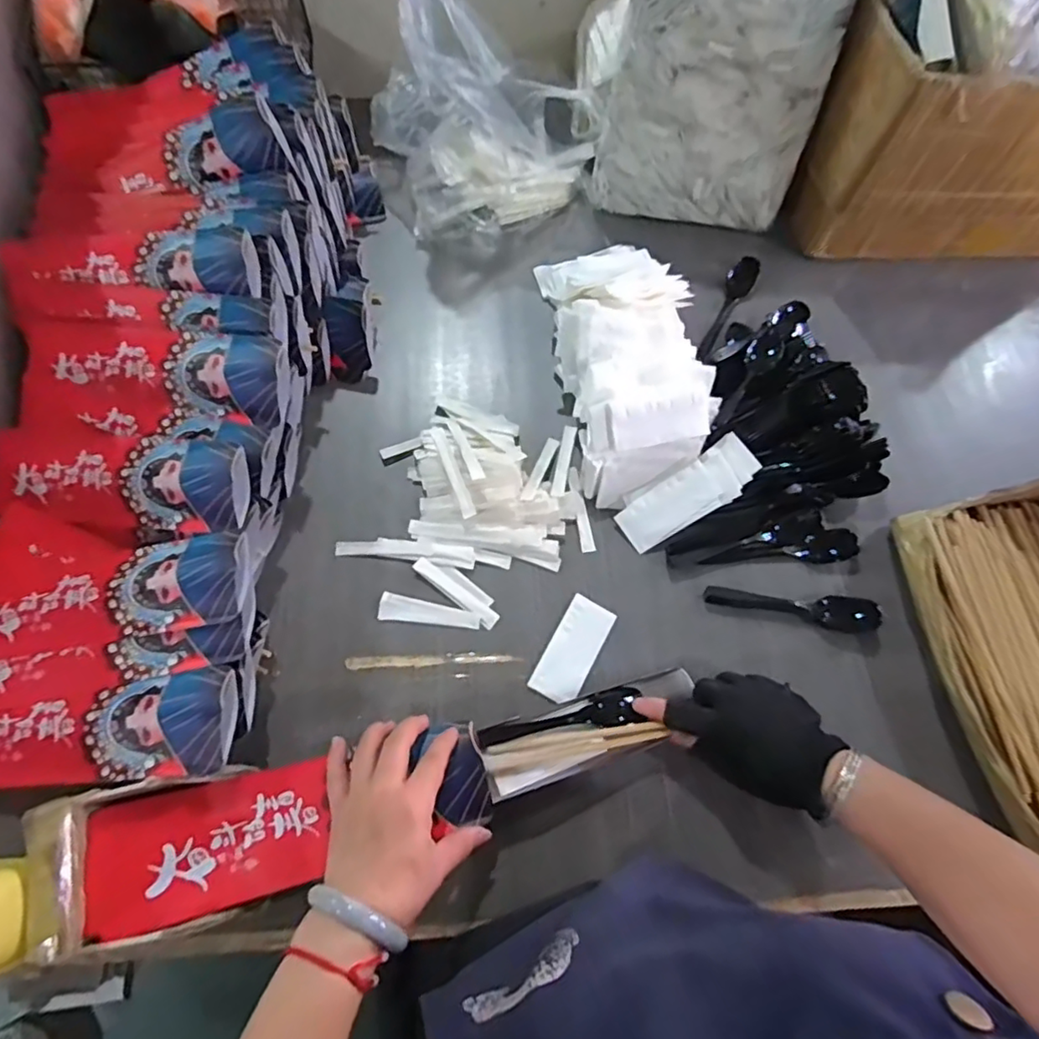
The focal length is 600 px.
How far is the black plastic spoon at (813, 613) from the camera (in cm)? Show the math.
Edges: (703, 597), (882, 620)
Real size across the line of sight ≈ 16.7 cm
Size in the image = √((882 - 703)² + (620 - 597)²) = 180 px
Depth = focal length × real size / size in the image = 600 × 16.7 / 180 = 55.7 cm
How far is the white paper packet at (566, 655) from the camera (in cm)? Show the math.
Edges: (598, 604), (547, 699)
Real size across the line of sight ≈ 9.7 cm
Size in the image = √((598 - 547)² + (699 - 604)²) = 108 px
Depth = focal length × real size / size in the image = 600 × 9.7 / 108 = 53.9 cm
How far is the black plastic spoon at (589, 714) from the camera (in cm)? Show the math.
Edges: (476, 731), (632, 704)
Real size across the line of sight ≈ 13.2 cm
Size in the image = √((632 - 476)² + (731 - 704)²) = 158 px
Depth = focal length × real size / size in the image = 600 × 13.2 / 158 = 50.1 cm
